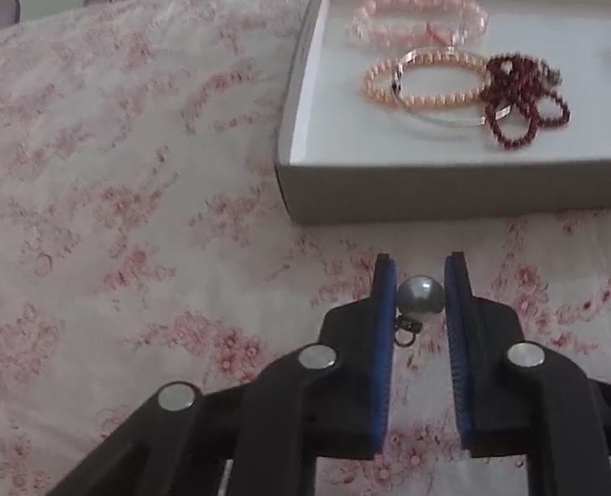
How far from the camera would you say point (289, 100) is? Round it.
20 cm
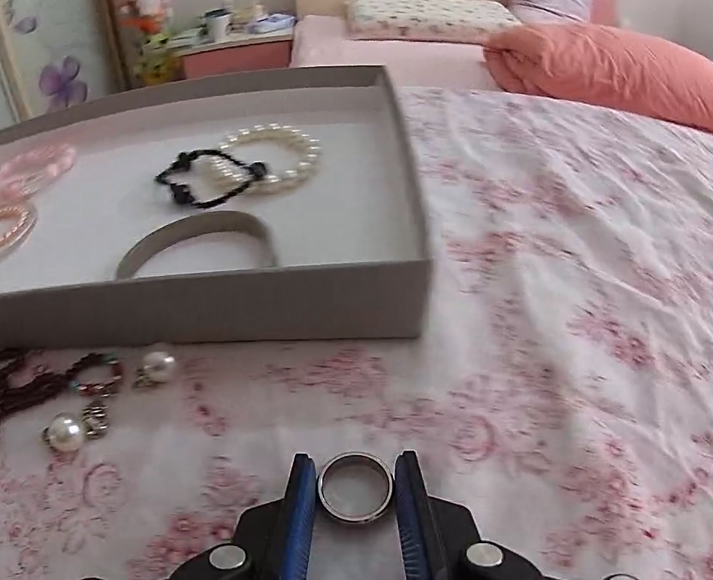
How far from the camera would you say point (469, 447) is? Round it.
13 cm
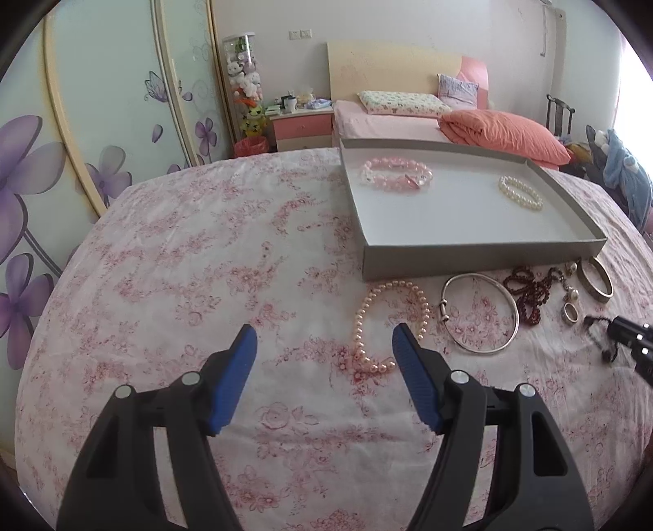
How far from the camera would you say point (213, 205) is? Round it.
27 cm
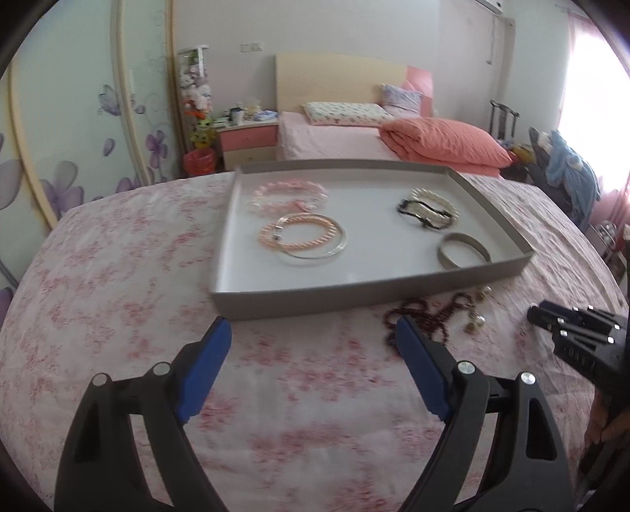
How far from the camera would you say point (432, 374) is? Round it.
7 cm
